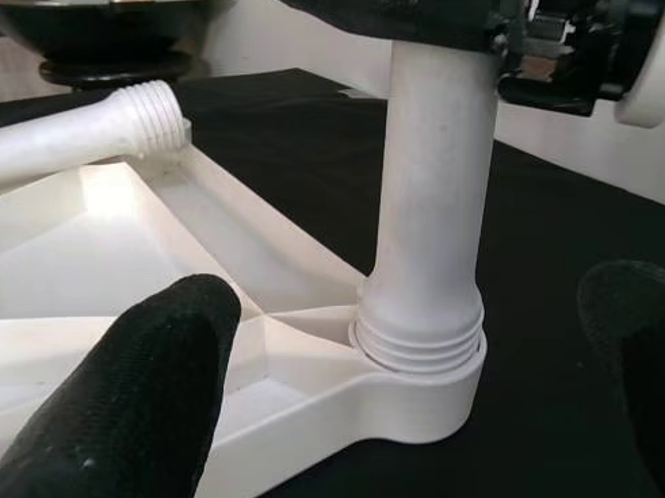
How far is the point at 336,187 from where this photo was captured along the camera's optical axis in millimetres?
457

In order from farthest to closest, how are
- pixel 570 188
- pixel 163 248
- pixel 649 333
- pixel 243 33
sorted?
pixel 243 33
pixel 570 188
pixel 163 248
pixel 649 333

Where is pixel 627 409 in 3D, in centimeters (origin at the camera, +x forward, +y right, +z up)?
(8.6, 4.7, -2.5)

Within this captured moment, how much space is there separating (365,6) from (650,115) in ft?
0.265

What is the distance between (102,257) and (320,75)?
54.9 cm

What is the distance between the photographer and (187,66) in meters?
0.987

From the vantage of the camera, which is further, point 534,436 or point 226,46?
point 226,46

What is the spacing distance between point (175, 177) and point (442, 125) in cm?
30.2

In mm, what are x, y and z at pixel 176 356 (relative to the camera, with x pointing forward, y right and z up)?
(77, -21, -14)

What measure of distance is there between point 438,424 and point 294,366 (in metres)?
0.062

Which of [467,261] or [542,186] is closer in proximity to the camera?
[467,261]

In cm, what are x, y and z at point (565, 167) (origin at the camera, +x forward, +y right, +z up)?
(49.8, 21.4, 7.6)

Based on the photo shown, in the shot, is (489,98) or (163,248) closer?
(489,98)

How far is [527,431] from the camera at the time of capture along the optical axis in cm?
23.2

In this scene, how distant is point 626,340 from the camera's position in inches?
3.32

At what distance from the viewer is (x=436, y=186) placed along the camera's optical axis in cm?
18.0

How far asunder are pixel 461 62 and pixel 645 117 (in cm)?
5.2

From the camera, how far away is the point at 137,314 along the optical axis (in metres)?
0.081

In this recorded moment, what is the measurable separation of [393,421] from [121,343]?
0.162m

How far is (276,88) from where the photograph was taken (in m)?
0.770

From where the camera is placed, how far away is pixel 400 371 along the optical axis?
0.692 feet

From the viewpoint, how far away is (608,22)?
0.129 meters

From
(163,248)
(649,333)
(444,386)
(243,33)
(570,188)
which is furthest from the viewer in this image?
(243,33)
